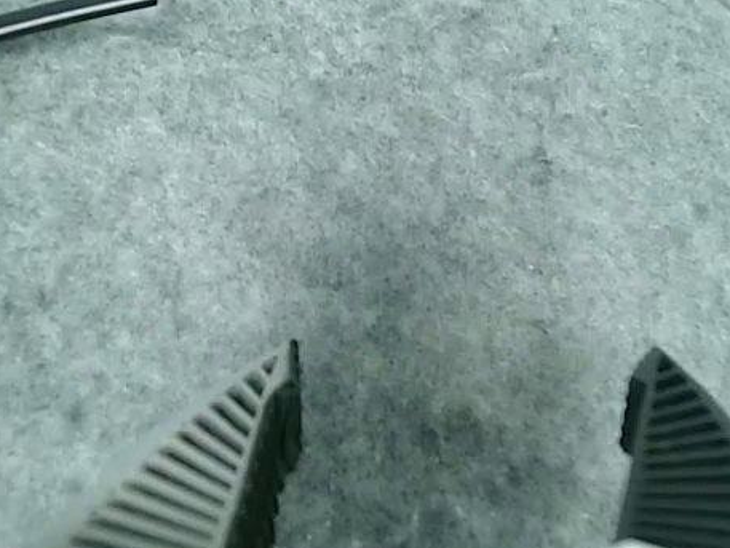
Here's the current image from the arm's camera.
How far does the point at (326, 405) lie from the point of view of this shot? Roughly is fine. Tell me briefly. The estimated depth of the point at (326, 405) from the camera is 6 inches.
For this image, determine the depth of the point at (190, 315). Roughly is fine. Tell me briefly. Looking through the camera, the point at (190, 315) is about 6 inches away.
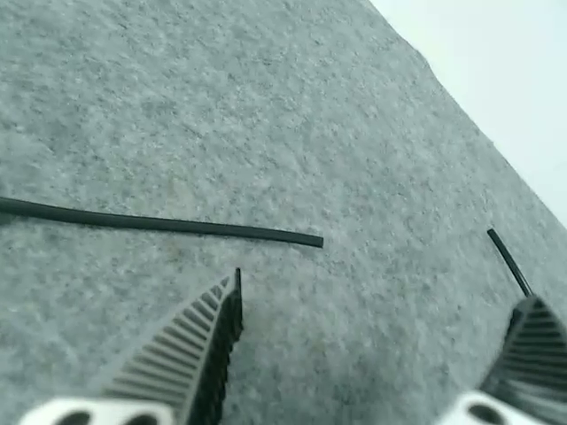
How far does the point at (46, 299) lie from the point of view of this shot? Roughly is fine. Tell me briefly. The estimated depth of the point at (46, 299) from the camera is 5 inches.
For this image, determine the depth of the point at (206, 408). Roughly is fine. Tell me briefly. Looking through the camera, the point at (206, 408) is about 3 inches away.
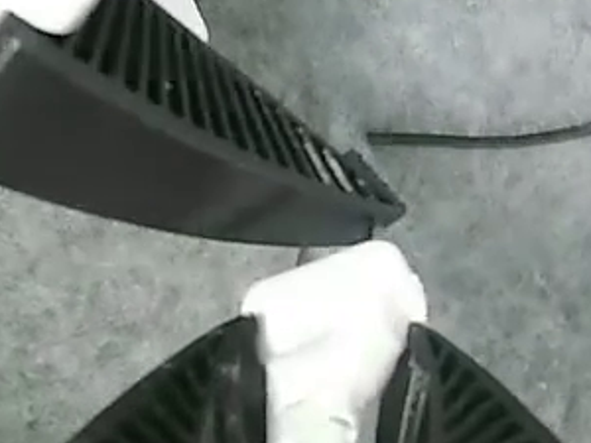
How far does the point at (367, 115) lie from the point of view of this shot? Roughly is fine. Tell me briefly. The estimated depth of the point at (367, 115) from the camera is 9 inches.
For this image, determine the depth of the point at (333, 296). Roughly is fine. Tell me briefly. Looking through the camera, the point at (333, 296) is about 5 inches away.
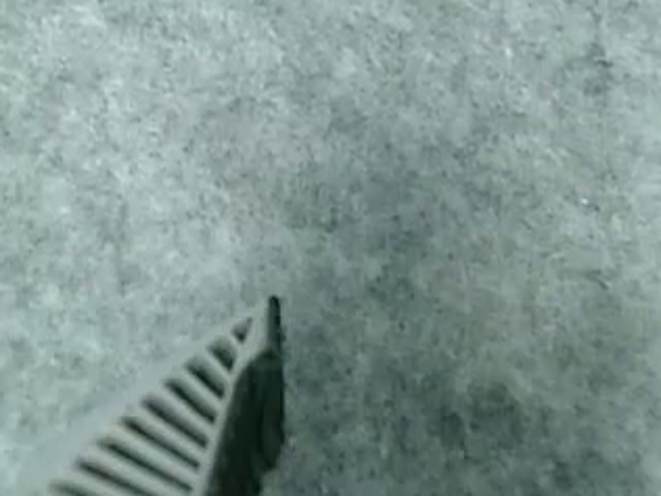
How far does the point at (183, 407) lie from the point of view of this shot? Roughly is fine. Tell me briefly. The estimated depth of the point at (183, 407) from the camera is 4 inches.
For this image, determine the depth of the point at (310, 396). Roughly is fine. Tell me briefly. Looking through the camera, the point at (310, 396) is about 6 inches away.
